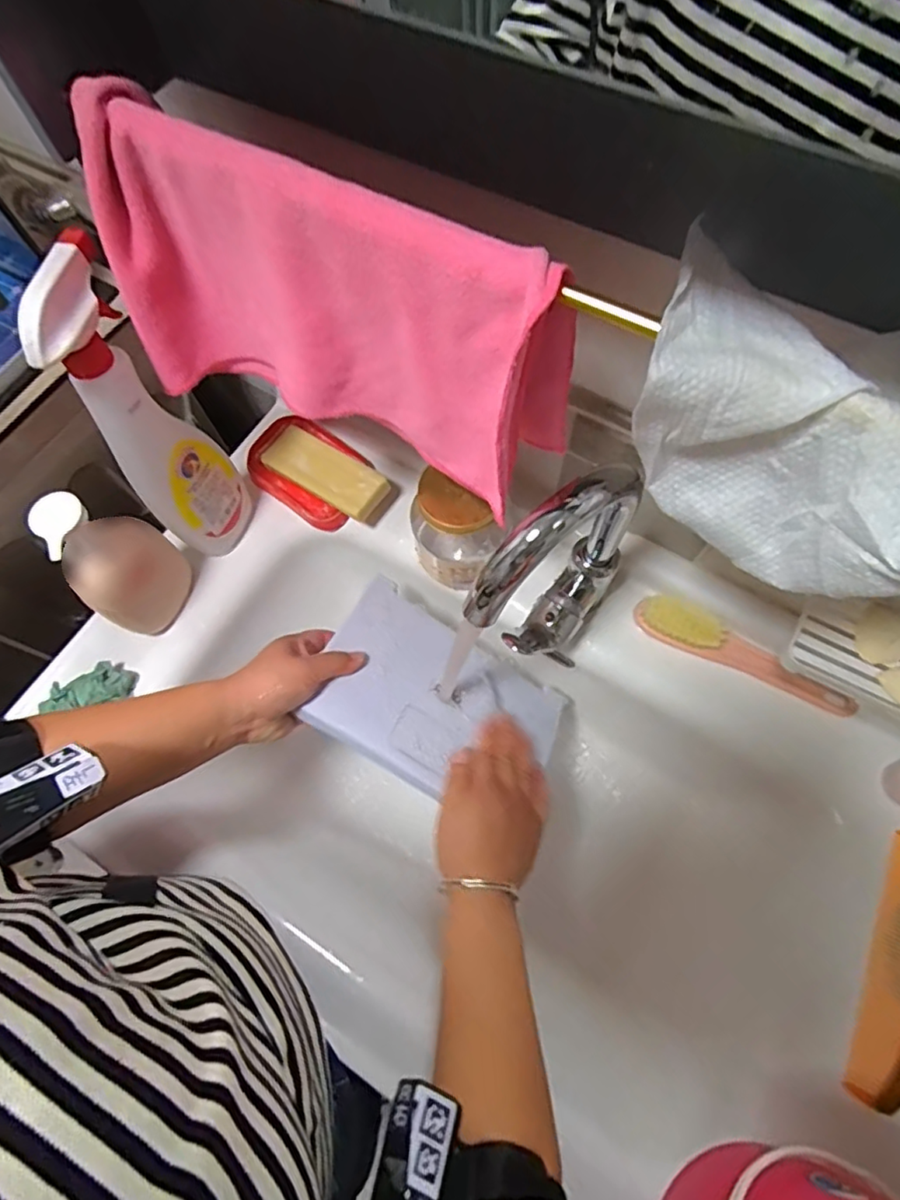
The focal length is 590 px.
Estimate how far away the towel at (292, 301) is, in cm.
36.7
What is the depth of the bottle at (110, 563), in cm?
50.5
